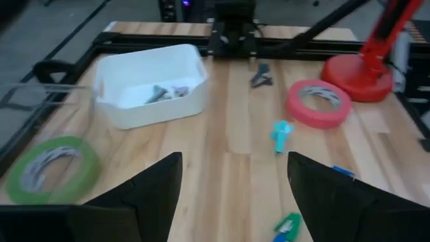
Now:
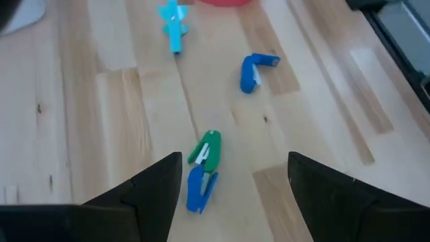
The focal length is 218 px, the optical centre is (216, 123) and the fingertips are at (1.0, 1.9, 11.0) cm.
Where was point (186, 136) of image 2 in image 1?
[274, 210]
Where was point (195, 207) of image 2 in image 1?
out of view
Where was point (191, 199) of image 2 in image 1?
out of view
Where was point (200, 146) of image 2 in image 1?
[285, 220]
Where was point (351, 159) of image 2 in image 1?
out of view
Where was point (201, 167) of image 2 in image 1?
[283, 234]
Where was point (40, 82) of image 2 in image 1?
[192, 149]
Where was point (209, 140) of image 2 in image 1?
[292, 218]
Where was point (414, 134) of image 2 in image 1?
out of view
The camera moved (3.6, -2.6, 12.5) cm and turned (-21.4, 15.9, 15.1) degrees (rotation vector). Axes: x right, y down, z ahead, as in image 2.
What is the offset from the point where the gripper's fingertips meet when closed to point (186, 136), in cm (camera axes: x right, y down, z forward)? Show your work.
Same point in image 1: (274, 210)
Lens distortion: small
Corrected for the turn = (274, 210) rotated by (21.4, -15.9, -15.1) degrees = (219, 115)
Parallax in x = 219 - 186 = 33 px
Pixels from centre = 219 - 216 = 3 px
Depth = (focal length × move right - pixels from centre × move ahead) / parallax = (218 × 3.6 - 3 × 12.5) / 33 = (784.8 - 37.5) / 33 = 747.3 / 33 = 22.6 cm
Right of the camera = (x - centre x) × depth / focal length = (186 - 216) × 22.6 / 218 = -3.1 cm
Down from the camera = (y - centre y) × depth / focal length = (136 - 123) × 22.6 / 218 = 1.3 cm
Offset = (right, down, depth) - fingertips = (-3.1, 1.3, 22.6) - (1.0, 1.9, 11.0) = (-4.1, -0.6, 11.6) cm
Would the fingertips close on that exact spot? no
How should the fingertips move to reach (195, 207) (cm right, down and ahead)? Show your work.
Same point in image 1: out of view, so can't triangulate
Estimated depth ≈ 18.4 cm
Right of the camera = (x - centre x) × depth / focal length = (195 - 216) × 18.4 / 218 = -1.8 cm
Down from the camera = (y - centre y) × depth / focal length = (207 - 123) × 18.4 / 218 = 7.1 cm
Offset = (right, down, depth) - fingertips = (-1.8, 7.1, 18.4) - (1.0, 1.9, 11.0) = (-2.8, 5.2, 7.4) cm
Would the fingertips close on that exact spot? no
